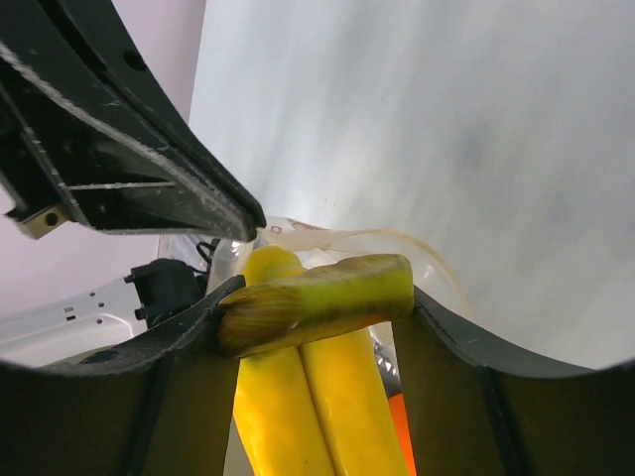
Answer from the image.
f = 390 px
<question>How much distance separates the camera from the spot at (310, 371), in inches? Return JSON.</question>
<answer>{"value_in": 4.9}</answer>
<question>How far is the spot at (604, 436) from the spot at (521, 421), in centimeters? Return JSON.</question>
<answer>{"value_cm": 1.3}</answer>
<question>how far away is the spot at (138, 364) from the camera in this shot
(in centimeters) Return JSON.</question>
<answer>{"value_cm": 6.9}</answer>
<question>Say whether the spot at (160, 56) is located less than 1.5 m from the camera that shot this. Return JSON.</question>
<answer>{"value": true}</answer>
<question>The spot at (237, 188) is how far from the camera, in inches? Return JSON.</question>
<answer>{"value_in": 6.1}</answer>
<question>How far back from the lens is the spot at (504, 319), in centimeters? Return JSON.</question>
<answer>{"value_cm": 28.7}</answer>
